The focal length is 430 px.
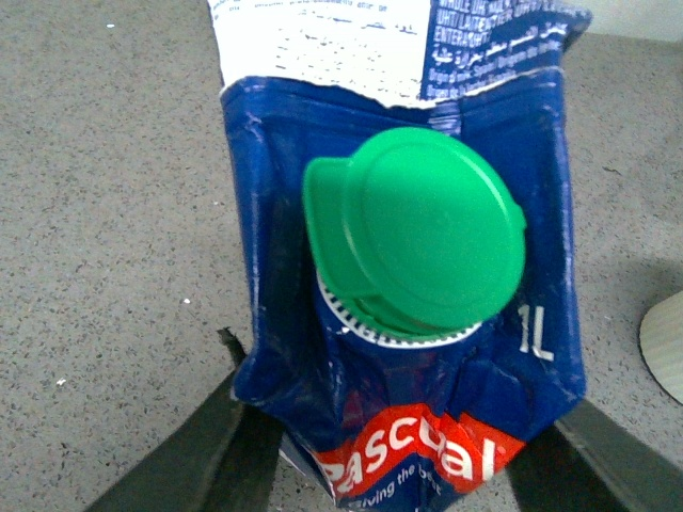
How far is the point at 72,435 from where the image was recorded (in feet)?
0.704

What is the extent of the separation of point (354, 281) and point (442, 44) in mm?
44

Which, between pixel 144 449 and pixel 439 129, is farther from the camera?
pixel 144 449

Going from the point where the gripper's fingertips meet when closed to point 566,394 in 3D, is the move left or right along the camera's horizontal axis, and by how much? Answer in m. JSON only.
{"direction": "right", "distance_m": 0.025}

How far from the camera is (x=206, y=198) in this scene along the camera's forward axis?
0.291 metres

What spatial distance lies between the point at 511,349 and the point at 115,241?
0.867ft

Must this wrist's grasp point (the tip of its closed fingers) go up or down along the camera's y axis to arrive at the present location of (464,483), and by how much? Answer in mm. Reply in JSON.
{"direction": "down", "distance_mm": 21}

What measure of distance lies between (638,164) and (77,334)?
43.4 centimetres

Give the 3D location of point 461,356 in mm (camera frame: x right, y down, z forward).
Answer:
(19, 15, 68)

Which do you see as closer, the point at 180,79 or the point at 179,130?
the point at 179,130

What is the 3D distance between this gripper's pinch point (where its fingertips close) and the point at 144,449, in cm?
17.5

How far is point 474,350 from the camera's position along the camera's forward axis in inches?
2.73

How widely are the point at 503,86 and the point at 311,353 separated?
5.4 cm

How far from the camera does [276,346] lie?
6.8 cm

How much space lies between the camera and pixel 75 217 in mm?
274

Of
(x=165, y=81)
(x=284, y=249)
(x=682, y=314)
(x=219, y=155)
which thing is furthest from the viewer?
(x=165, y=81)

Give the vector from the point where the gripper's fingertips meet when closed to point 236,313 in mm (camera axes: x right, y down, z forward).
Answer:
(-73, 12, 153)

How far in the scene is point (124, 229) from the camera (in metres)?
0.273

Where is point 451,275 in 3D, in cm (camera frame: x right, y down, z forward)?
(1.5, 0.2, 5.9)

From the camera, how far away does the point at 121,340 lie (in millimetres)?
240

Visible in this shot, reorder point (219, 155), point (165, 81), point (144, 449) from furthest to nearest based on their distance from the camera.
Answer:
point (165, 81) > point (219, 155) > point (144, 449)

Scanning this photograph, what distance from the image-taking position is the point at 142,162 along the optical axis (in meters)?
0.301

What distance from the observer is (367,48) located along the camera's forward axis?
69 millimetres

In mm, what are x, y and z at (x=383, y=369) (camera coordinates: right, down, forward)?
(7, 17, 68)

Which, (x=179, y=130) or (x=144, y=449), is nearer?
(x=144, y=449)

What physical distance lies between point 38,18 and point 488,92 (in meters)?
0.445
